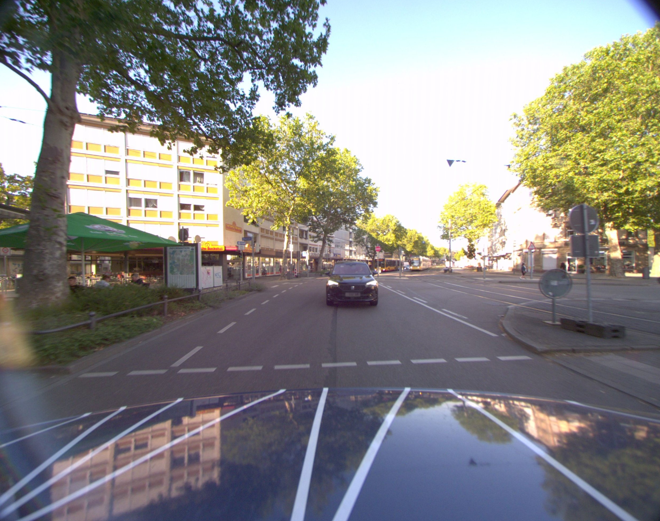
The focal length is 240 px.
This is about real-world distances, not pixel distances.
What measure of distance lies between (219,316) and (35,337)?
4.12 metres

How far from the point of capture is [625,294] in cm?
1246

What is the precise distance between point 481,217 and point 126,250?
167 ft

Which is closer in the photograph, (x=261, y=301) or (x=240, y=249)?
(x=261, y=301)

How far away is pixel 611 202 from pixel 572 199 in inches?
183

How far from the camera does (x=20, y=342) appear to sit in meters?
3.71

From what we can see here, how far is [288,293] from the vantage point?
13.4m

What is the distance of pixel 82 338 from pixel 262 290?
941cm

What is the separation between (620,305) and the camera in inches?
368

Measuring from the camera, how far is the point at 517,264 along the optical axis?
4321cm

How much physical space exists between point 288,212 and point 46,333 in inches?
936

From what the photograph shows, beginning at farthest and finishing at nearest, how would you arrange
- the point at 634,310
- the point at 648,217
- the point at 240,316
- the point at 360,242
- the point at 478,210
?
1. the point at 360,242
2. the point at 478,210
3. the point at 648,217
4. the point at 634,310
5. the point at 240,316

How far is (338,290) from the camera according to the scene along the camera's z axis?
27.9 ft

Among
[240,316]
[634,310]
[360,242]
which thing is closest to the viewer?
[240,316]

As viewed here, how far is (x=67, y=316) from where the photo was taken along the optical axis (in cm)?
481

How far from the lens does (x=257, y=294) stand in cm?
1325

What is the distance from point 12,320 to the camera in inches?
188

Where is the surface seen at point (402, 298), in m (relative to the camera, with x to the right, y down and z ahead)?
(3.34, 1.79, 11.24)

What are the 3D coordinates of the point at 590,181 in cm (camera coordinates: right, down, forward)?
(2285, -687, 2184)

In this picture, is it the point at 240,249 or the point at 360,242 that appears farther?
the point at 360,242

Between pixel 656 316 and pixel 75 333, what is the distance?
48.3 feet

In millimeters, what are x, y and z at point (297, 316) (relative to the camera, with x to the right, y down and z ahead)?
(-1031, 1784, 7671)

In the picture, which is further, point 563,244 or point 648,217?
point 563,244
